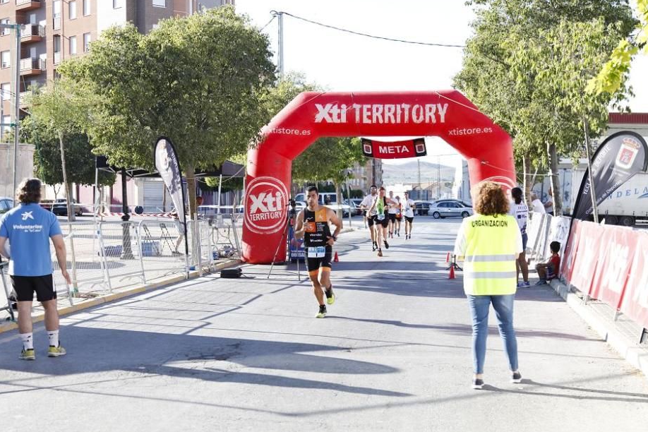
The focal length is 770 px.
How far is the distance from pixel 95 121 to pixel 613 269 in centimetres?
1240

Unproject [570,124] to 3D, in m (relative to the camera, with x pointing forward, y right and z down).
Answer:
(18.83, 6.00, -2.23)

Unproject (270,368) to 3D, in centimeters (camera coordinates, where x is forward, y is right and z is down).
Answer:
(717, -50, 142)

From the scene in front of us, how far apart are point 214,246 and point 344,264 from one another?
3.24 metres

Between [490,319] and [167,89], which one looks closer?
[490,319]

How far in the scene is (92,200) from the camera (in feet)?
193

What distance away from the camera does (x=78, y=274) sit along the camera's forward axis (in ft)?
42.1

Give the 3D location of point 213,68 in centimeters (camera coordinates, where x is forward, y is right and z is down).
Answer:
(1807, -260, -347)

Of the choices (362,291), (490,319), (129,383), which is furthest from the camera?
(362,291)

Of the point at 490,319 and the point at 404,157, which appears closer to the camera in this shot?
the point at 490,319

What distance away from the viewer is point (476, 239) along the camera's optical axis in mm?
6589

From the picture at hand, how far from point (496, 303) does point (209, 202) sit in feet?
191

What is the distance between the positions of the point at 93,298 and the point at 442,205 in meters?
46.2

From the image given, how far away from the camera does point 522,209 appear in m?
15.0

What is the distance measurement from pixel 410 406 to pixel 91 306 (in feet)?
22.8

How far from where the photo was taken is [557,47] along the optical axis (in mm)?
15386

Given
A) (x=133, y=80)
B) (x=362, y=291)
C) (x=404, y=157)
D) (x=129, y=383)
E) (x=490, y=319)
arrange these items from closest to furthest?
(x=129, y=383)
(x=490, y=319)
(x=362, y=291)
(x=133, y=80)
(x=404, y=157)

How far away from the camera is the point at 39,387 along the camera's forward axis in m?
6.51

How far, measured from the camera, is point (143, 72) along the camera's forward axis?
57.5 feet

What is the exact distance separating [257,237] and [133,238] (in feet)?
17.1

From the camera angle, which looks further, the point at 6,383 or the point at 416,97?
the point at 416,97

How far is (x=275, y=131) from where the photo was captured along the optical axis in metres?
18.5

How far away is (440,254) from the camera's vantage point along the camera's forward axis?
22.0m
